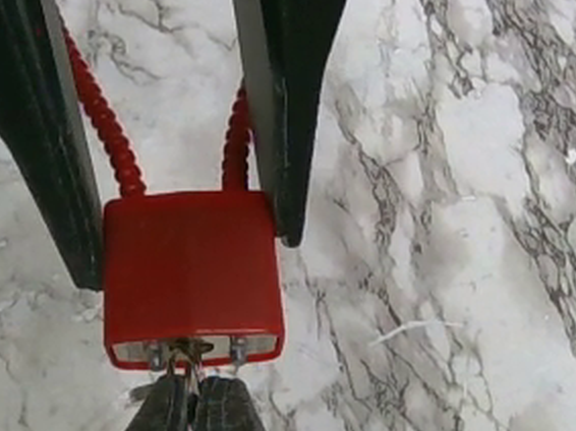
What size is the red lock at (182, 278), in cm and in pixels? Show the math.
Real size ≈ 3.2 cm
Edges: (103, 283), (278, 274)
Apparent size = √((278 - 103)² + (283 - 274)²) = 175 px
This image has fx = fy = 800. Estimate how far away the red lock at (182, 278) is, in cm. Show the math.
Distance from the camera = focal length · real size / apparent size = 800 · 3.2 / 175 = 14.6 cm
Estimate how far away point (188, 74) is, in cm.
33.6
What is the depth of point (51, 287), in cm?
29.8
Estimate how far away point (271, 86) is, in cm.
13.4
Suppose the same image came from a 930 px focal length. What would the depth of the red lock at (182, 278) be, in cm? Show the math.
Distance from the camera = focal length · real size / apparent size = 930 · 3.2 / 175 = 17.0 cm
